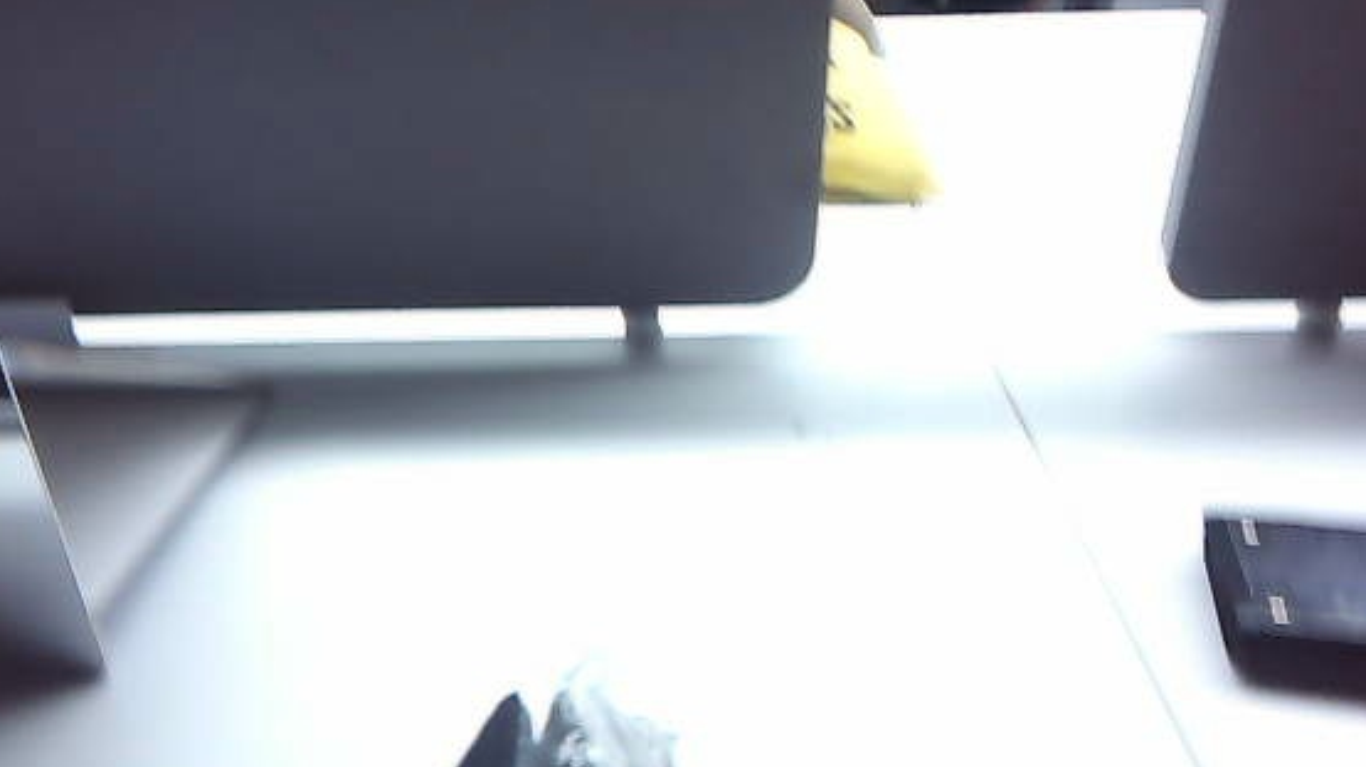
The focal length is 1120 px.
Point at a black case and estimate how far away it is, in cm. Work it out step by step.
Pixel: (1315, 600)
Edges: (1303, 687), (1319, 527)
Apparent size = sqrt((1319 - 1303)^2 + (687 - 527)^2) = 161 px
Physical size: about 6.8 cm
Distance from the camera = focal length * physical size / apparent size = 1120 * 6.8 / 161 = 47.3 cm
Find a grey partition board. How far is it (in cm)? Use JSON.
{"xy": [427, 13], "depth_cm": 59.1}
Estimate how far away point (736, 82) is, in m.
0.609
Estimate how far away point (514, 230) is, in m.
0.645
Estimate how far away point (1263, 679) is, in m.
0.439
